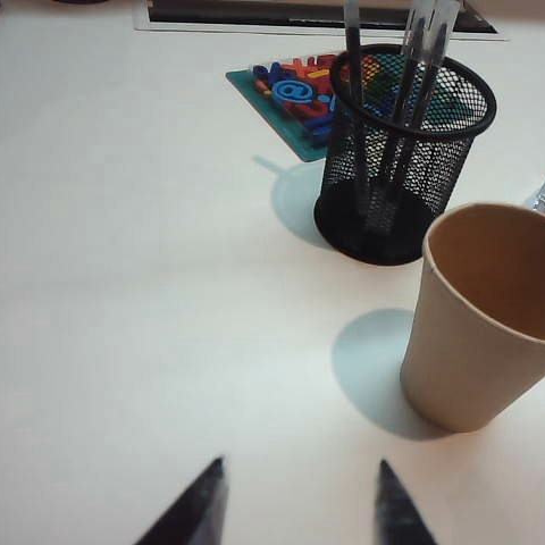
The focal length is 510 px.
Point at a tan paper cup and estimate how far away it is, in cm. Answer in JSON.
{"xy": [516, 292], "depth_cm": 24.7}
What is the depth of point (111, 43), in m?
0.44
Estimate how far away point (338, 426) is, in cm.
24.4
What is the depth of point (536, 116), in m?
0.47
